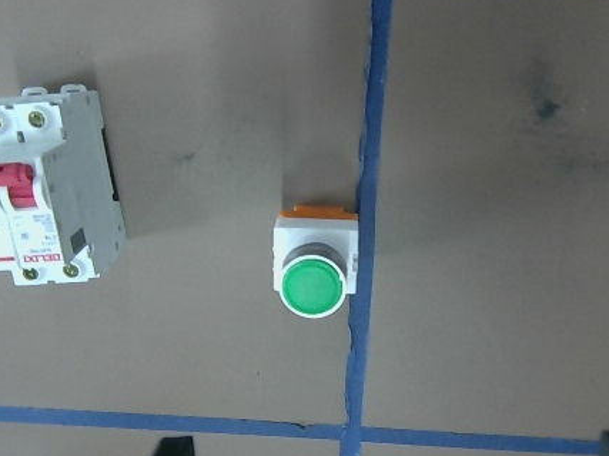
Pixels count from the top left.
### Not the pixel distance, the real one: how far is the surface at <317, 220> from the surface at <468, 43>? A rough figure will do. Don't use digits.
Ten centimetres

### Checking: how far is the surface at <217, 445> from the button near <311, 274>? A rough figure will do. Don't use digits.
Fifteen centimetres

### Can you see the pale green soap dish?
No

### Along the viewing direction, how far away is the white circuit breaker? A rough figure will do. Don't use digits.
Twenty-five centimetres

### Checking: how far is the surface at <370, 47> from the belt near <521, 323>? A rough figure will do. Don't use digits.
No belt in this image

